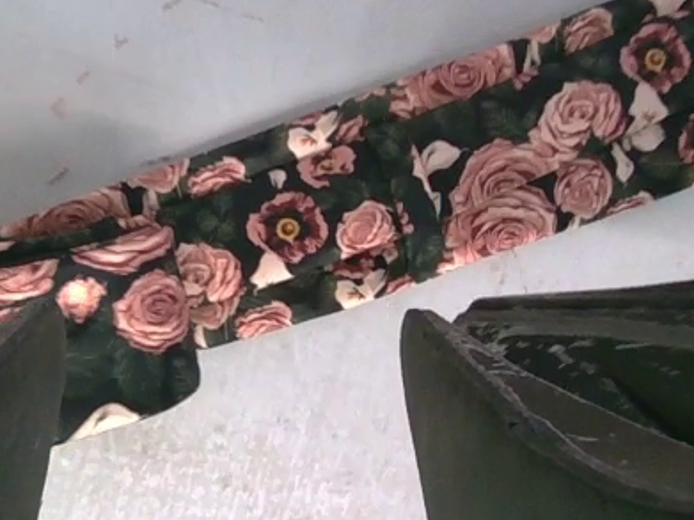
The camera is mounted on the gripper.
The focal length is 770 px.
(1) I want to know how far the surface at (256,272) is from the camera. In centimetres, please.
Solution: 23.6 cm, roughly.
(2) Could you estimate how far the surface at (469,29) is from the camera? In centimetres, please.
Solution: Approximately 25.4 cm.
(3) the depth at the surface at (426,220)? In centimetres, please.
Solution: The depth is 24.0 cm.
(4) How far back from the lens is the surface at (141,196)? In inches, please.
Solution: The surface at (141,196) sits about 8.9 in away.
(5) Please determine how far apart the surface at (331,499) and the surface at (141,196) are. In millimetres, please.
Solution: Around 128 mm, point to point.
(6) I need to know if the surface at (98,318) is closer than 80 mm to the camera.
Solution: No
